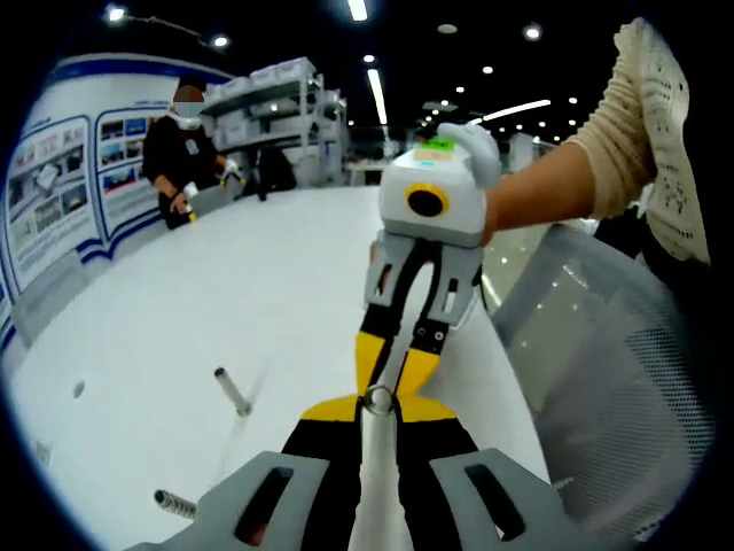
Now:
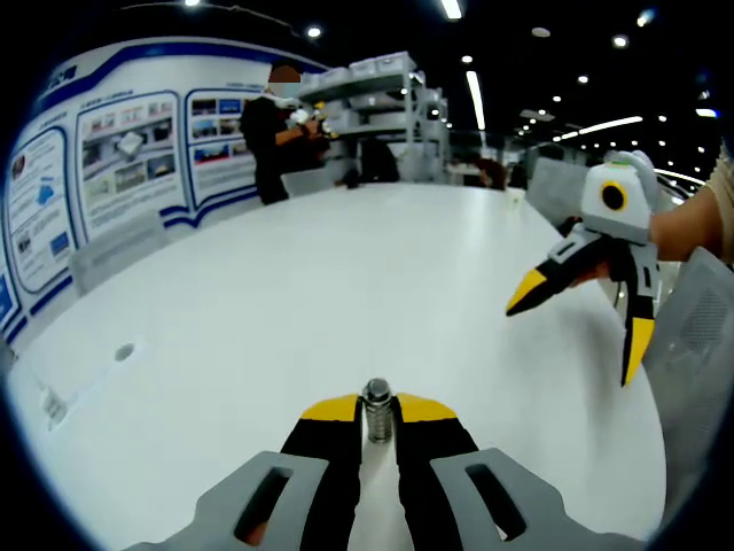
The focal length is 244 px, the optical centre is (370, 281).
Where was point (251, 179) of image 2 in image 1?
[155, 203]
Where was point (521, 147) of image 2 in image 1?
[423, 138]
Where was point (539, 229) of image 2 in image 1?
hidden
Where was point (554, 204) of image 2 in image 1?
hidden
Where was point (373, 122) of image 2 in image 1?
[272, 129]
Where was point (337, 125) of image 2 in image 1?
[237, 137]
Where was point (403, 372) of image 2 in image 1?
[263, 365]
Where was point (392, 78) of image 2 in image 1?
[291, 84]
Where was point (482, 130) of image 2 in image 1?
[384, 124]
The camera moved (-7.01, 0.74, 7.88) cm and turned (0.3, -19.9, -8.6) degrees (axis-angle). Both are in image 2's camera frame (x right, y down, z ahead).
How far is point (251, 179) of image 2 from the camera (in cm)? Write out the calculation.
Same point in image 1: (155, 203)
Lens distortion: too large to triangulate
Depth ≈ 206.4 cm
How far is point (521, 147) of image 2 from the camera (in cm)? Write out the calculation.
Same point in image 1: (423, 138)
Lens distortion: too large to triangulate
Depth ≈ 441.5 cm
